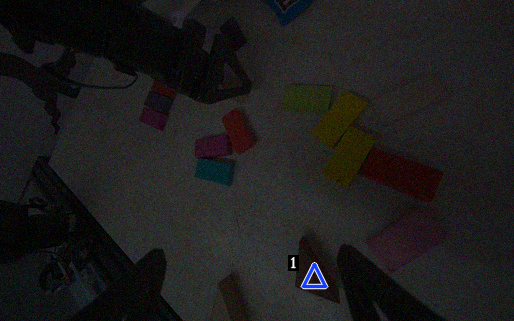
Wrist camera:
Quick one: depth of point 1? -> ~180 millimetres
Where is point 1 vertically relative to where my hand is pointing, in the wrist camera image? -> 94 millimetres down
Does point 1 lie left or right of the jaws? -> right
